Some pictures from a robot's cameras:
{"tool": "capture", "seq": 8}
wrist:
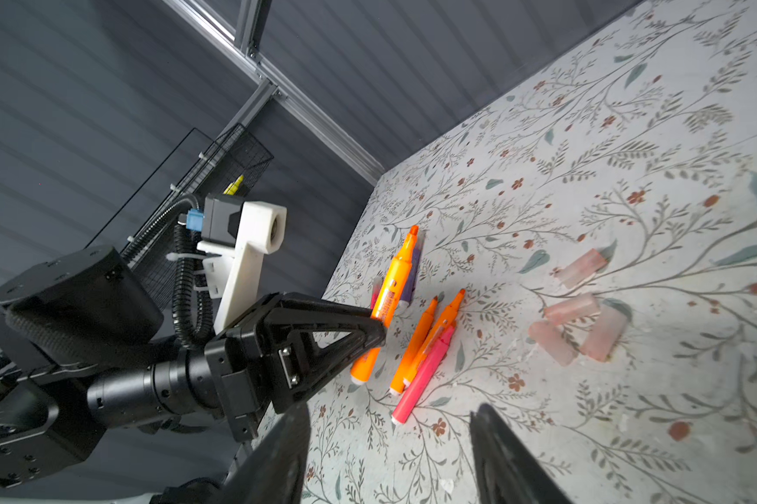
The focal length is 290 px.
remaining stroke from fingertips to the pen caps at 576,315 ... 12.4 cm
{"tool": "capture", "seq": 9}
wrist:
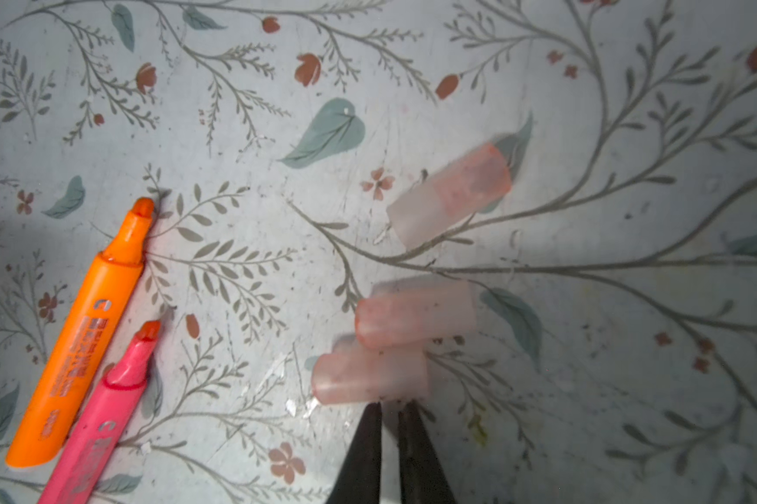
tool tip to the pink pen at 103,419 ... 11.5 cm
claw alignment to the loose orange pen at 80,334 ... left: 12.5 cm, then up: 1.0 cm
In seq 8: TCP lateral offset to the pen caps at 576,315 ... right: 14.2 cm
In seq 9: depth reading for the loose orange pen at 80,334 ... 11.5 cm
